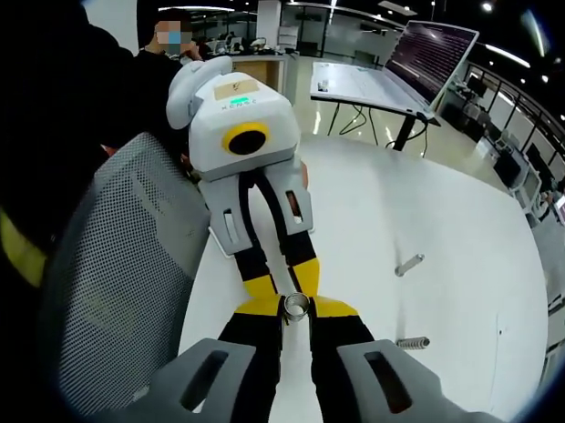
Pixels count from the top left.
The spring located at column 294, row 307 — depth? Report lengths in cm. Somewhere near 12.0 cm.
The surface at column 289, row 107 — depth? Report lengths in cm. Somewhere near 9.7 cm.
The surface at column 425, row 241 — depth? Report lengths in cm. Somewhere near 26.7 cm.
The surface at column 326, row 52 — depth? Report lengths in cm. Somewhere near 428.2 cm.
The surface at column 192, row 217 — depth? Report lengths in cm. Somewhere near 25.9 cm.
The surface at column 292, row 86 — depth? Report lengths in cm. Somewhere near 197.5 cm.
